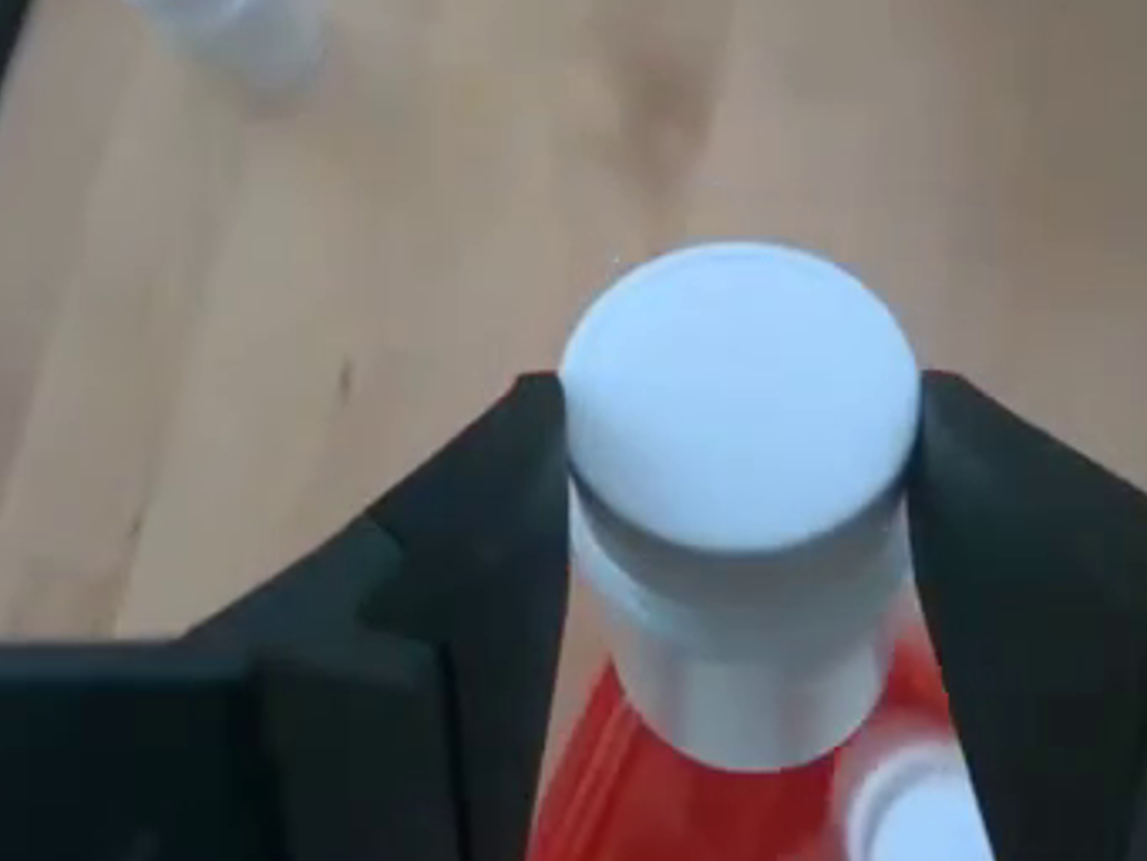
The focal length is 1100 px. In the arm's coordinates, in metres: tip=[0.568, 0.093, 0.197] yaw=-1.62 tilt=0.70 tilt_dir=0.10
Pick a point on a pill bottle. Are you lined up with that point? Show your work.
Pill bottle: pixel (738, 479)
Where the gripper would land, going straight down: (721, 462)
Gap right in the picture ≈ 0.001 m
Gap up in the picture ≈ -0.003 m
Picture right, in the arm's axes = (cos(yaw), sin(yaw)) = (cos(-1.62), sin(-1.62)) = (-0.049, -0.999)
Picture up, in the arm's axes = (-sin(yaw), cos(yaw)) = (0.999, -0.049)
Move = gap right · picture right + gap up · picture up = 0.001 · (-0.049, -0.999) + (-0.003) · (0.999, -0.049) = (-0.003, -0.001) m
Target = tip + move = (0.568, 0.093) + (-0.003, -0.001) = (0.565, 0.092) m
Length of the move = √((-0.003)² + (-0.001)²) = 0.003 m
Lined up (within 0.02 m)? 0.003 < 0.02, so yes
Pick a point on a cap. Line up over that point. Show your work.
Cap: pixel (741, 398)
Where the gripper would land, going straight down: (721, 462)
Gap right in the picture ≈ 0.002 m
Gap up in the picture ≈ 0.004 m
Picture right, in the arm's axes = (cos(yaw), sin(yaw)) = (cos(-1.62), sin(-1.62)) = (-0.049, -0.999)
Picture up, in the arm's axes = (-sin(yaw), cos(yaw)) = (0.999, -0.049)
Move = gap right · picture right + gap up · picture up = 0.002 · (-0.049, -0.999) + 0.004 · (0.999, -0.049) = (0.004, -0.002) m
Target = tip + move = (0.568, 0.093) + (0.004, -0.002) = (0.572, 0.091) m
Length of the move = √(0.004² + (-0.002)²) = 0.004 m
Lined up already (within 0.02 m)? 0.004 < 0.02, so yes
